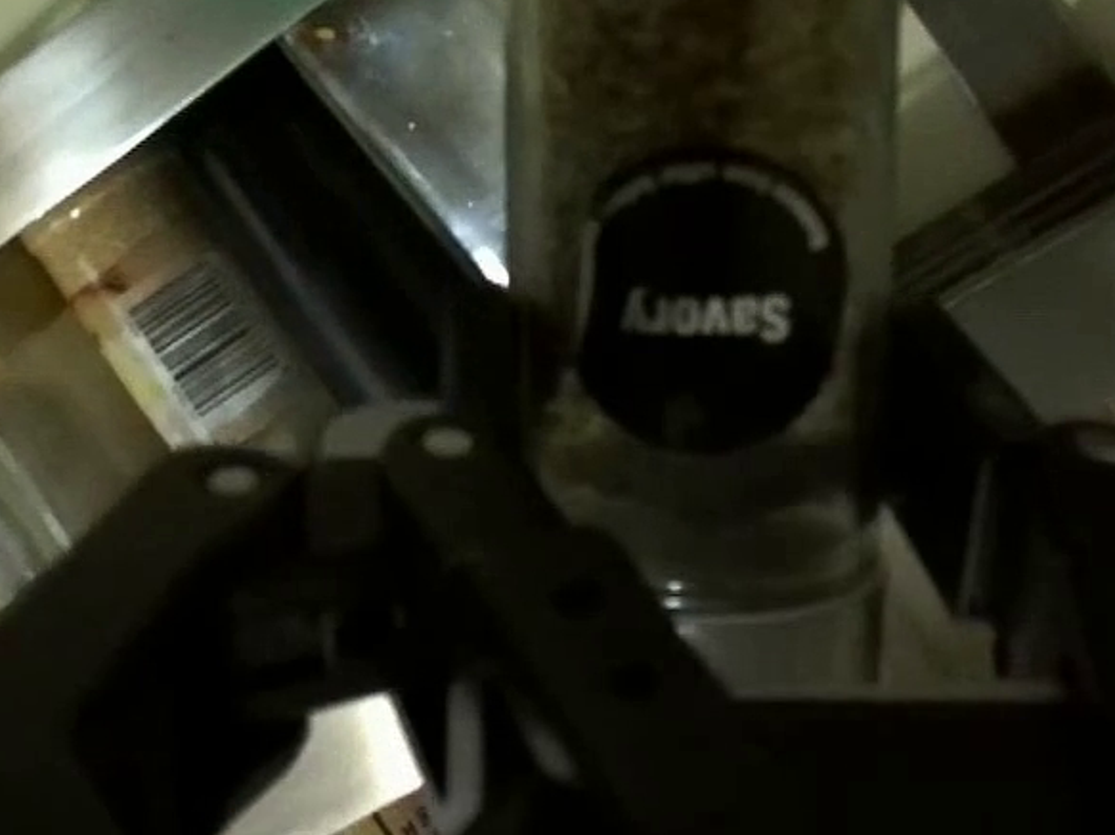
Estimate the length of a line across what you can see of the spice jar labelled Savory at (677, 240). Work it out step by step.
True size ~ 3.9 cm
Endpoints: (511, 240), (890, 240)
Size in the image = 890 - 511 = 379 px
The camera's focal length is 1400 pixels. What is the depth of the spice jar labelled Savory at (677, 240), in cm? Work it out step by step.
Depth = focal length * true size / size in the image = 1400 * 3.9 / 379 = 14.4 cm
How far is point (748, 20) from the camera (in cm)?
13.6
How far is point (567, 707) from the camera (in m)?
0.09
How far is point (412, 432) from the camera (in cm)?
12.6
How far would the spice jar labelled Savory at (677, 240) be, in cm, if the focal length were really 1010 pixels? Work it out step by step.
Depth = focal length * true size / size in the image = 1010 * 3.9 / 379 = 10.4 cm
